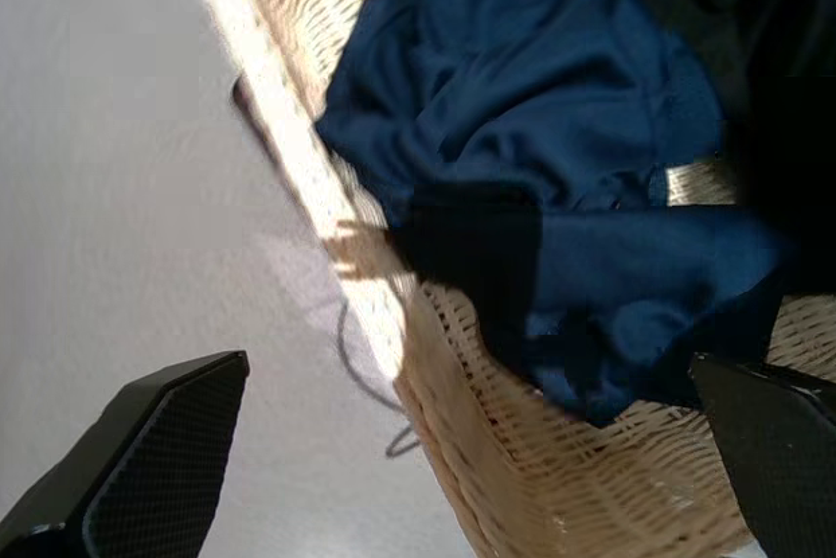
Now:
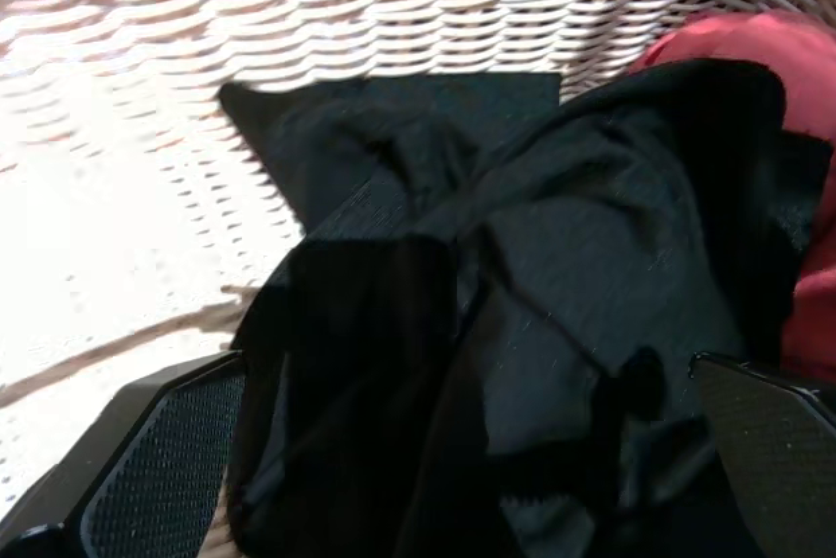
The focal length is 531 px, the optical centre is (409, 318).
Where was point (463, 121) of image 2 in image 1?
out of view
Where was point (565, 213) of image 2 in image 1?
out of view
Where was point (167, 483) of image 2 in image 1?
on the gripper
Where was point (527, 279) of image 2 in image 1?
out of view
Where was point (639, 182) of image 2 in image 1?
out of view
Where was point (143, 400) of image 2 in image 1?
on the gripper
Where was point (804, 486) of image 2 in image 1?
on the gripper
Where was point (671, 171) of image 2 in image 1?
out of view
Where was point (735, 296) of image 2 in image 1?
out of view
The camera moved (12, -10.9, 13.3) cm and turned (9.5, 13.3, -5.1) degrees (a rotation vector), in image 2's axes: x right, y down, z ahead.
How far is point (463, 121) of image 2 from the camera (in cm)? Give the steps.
Match in image 1: out of view, so can't triangulate
Depth: about 18.1 cm
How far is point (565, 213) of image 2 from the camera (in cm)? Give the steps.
Match in image 1: out of view, so can't triangulate
Depth: about 15.4 cm
